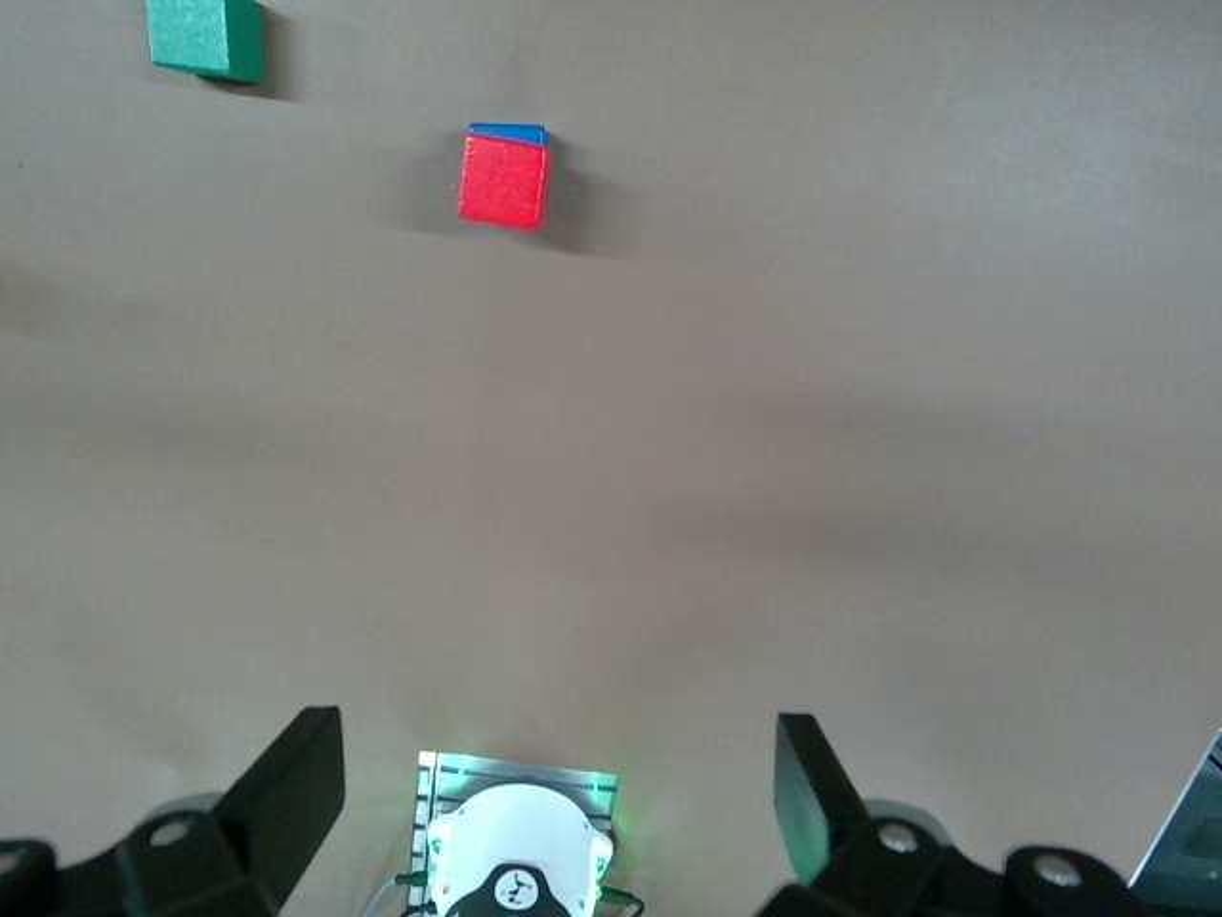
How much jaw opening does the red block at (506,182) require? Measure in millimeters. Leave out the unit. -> 54
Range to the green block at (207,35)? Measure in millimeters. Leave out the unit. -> 458
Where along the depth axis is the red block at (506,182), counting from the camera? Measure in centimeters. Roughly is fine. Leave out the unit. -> 47
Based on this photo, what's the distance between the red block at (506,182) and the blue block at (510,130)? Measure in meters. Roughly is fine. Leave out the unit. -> 0.04
